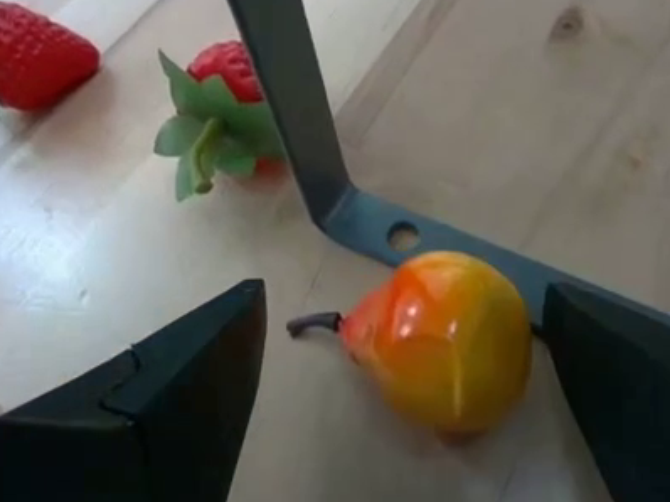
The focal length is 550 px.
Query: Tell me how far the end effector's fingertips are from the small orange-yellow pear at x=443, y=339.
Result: 1.9 cm
